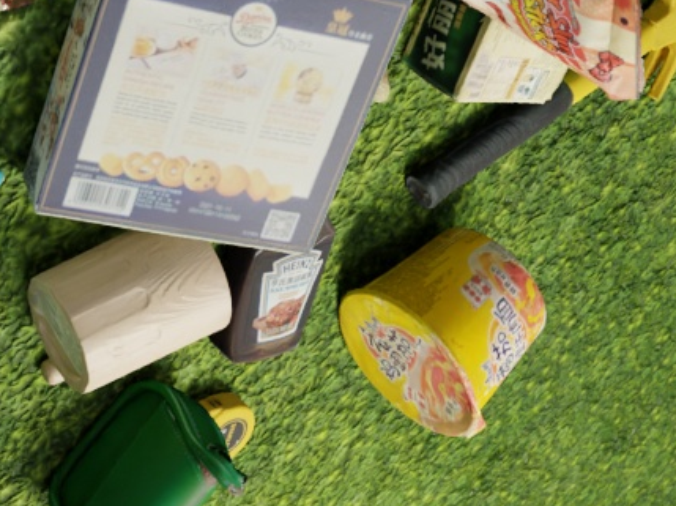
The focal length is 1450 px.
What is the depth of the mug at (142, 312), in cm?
93.3
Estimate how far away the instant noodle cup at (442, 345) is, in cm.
113.0
